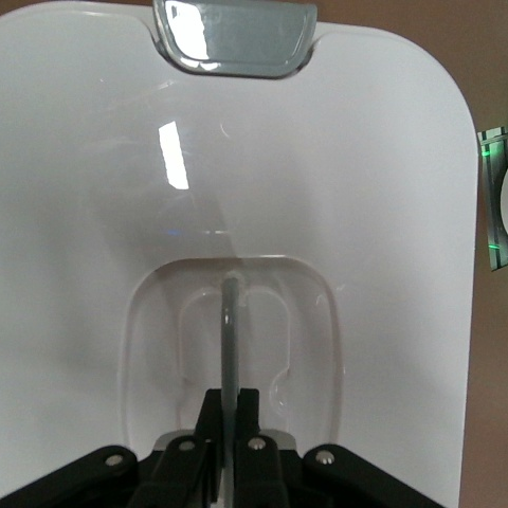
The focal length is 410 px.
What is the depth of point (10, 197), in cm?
16.8
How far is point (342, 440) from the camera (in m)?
0.210
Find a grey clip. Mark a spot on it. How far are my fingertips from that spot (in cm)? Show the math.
Where the fingertips would meet: pixel (230, 413), depth ≈ 16.4 cm
Grey clip: pixel (230, 37), depth ≈ 17.6 cm
Forward = object depth − fingertip depth = 17.6 − 16.4 = 1.2 cm
Right of the fingertips ≈ -0.1 cm
Down from the fingertips ≈ -15.8 cm
Total distance = √(forward² + right² + down²) = √(1.2² + (-0.1)² + (-15.8)²) = 15.8 cm
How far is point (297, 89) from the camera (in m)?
0.184
